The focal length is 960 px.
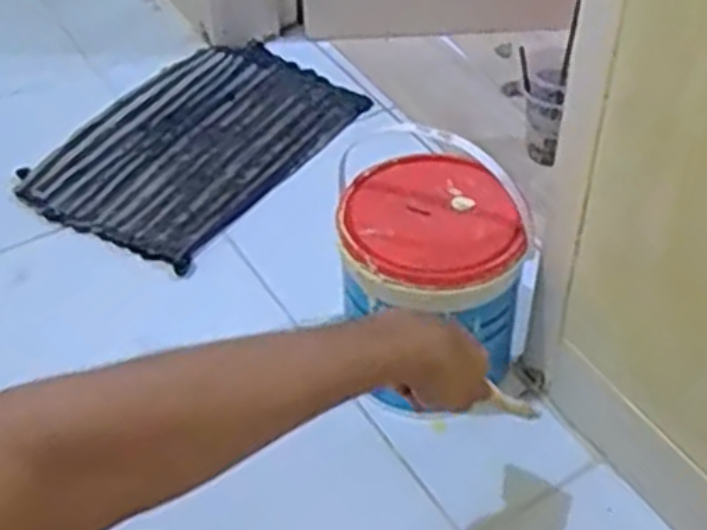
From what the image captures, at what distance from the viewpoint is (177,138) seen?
4.131 feet

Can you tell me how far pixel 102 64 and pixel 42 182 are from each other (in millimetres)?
265

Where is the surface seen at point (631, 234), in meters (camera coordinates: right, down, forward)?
(0.222, -0.024, 0.751)

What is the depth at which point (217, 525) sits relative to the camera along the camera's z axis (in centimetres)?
83.0

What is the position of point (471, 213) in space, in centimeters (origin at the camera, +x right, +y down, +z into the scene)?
(10.9, -4.7, 87.7)

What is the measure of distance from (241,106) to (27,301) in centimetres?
38.7

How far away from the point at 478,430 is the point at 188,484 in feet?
1.55

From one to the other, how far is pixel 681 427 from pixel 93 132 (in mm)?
836

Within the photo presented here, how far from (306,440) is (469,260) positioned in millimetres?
219

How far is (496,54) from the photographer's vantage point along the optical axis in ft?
4.67

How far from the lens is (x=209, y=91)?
4.384 ft

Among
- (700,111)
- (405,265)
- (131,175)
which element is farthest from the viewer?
(131,175)

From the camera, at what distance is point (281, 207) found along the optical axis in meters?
1.17

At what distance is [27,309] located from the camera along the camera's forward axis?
1.10m

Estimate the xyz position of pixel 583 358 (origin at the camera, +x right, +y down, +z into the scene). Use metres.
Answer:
(0.213, 0.086, 0.872)

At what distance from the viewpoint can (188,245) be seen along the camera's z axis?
1.12 m

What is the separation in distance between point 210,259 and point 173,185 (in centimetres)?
14.3

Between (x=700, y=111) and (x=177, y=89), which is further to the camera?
(x=177, y=89)

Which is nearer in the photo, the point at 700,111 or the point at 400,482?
the point at 700,111

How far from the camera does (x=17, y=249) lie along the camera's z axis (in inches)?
44.66

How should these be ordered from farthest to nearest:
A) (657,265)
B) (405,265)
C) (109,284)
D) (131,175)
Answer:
(131,175) → (109,284) → (405,265) → (657,265)

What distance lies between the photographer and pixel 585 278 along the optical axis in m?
0.82

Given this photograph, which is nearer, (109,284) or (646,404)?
(646,404)
